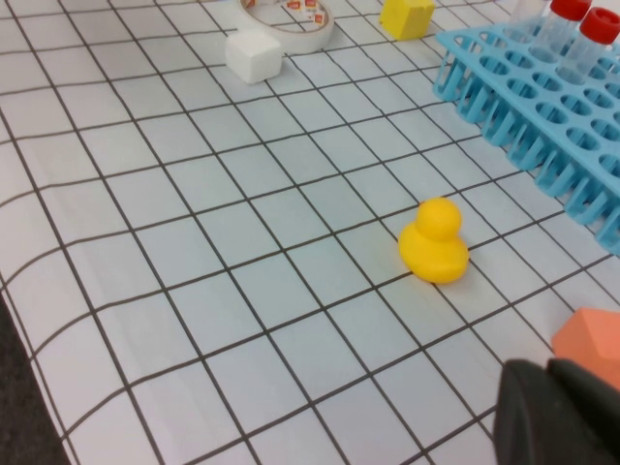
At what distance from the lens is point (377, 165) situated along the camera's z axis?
45.9cm

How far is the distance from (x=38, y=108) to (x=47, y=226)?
0.365 feet

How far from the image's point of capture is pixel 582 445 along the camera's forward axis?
8.2cm

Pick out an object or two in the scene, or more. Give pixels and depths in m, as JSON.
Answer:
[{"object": "orange cube", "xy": [591, 343], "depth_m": 0.333}]

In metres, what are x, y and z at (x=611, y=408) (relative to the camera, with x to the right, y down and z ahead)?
(0.048, 0.026, 0.091)

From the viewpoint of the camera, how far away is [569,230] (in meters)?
0.46

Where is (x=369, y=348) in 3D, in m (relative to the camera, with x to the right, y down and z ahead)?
(0.040, 0.064, 0.345)

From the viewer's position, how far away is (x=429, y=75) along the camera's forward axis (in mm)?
562

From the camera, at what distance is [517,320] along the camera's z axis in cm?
38.6

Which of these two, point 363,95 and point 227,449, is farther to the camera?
point 363,95

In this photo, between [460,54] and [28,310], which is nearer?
[28,310]

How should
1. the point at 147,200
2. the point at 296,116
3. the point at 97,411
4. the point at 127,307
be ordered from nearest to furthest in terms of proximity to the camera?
the point at 97,411
the point at 127,307
the point at 147,200
the point at 296,116

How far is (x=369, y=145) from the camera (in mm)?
473

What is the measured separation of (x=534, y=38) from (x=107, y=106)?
0.37m

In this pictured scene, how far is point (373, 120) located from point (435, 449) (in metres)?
0.28

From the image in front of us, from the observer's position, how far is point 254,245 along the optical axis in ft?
1.24

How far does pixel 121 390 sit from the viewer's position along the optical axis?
296 millimetres

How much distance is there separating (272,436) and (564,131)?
0.32m
